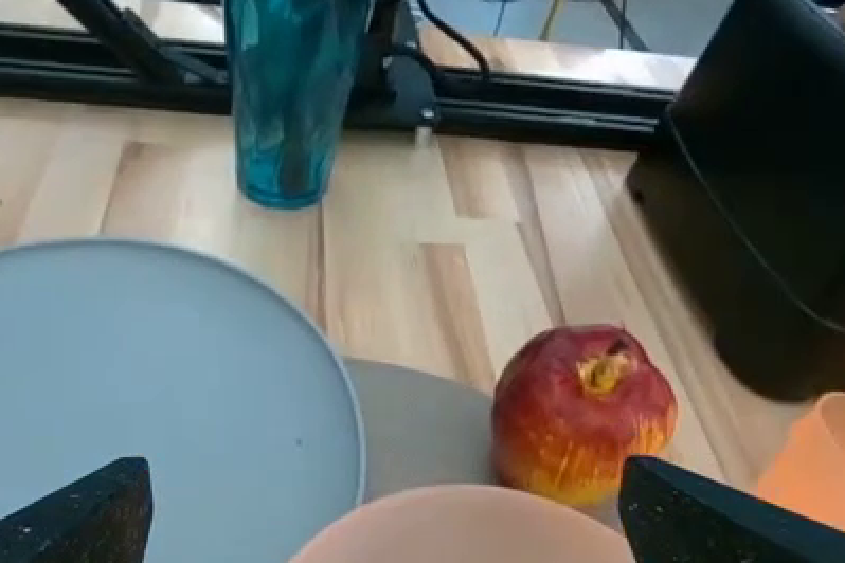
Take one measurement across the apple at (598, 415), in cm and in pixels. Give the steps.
True size ≈ 7.4 cm
Edges: (492, 415), (676, 415)
Apparent size = 676 - 492 = 184 px
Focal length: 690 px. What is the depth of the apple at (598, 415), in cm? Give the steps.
Depth = focal length * true size / apparent size = 690 * 7.4 / 184 = 27.8 cm
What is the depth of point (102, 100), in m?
0.505
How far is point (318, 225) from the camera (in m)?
0.449
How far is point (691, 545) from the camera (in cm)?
8.9
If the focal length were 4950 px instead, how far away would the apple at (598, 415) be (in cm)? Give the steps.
Depth = focal length * true size / apparent size = 4950 * 7.4 / 184 = 199.1 cm
